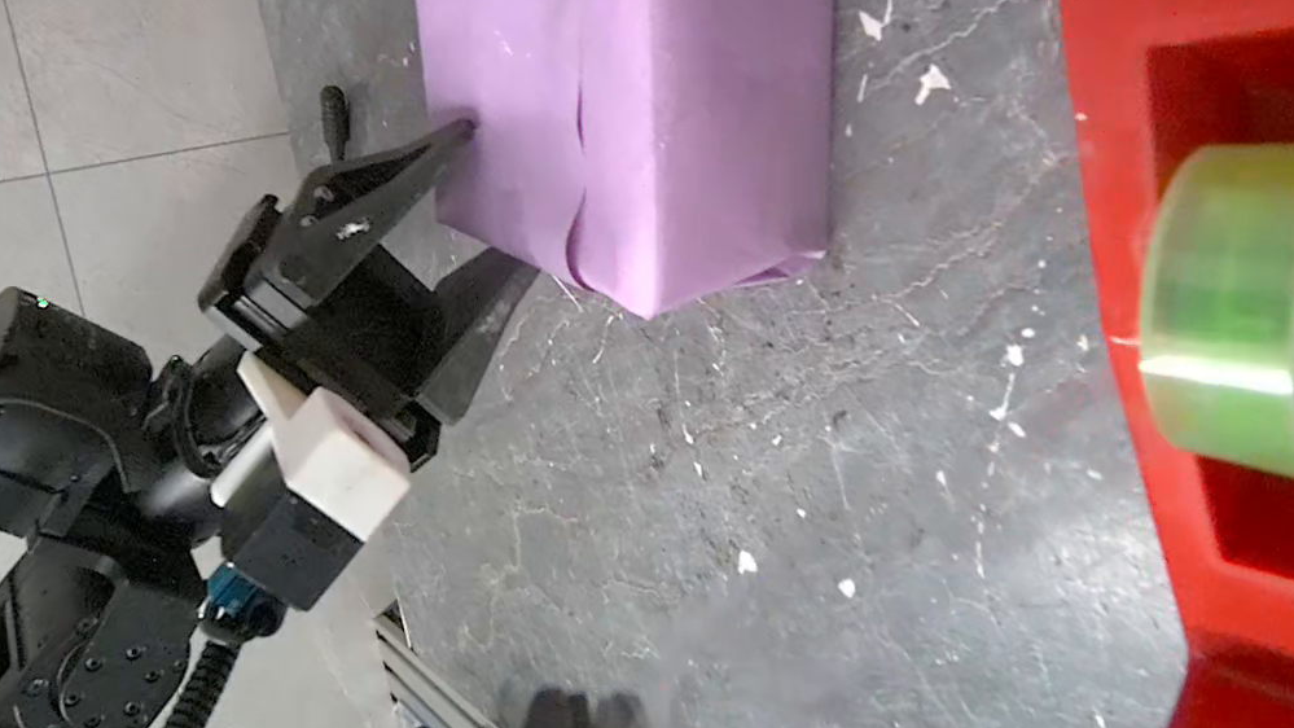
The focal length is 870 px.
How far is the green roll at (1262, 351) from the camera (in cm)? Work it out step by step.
Real size ≈ 4.5 cm
Edge pixels: (1258, 468), (1271, 146)
Size in the image = √((1271 - 1258)² + (468 - 146)²) = 322 px
Distance = focal length × real size / size in the image = 870 × 4.5 / 322 = 12.2 cm
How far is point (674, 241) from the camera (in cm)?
23.5
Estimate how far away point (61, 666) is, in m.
0.320
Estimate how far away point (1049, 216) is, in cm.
22.0
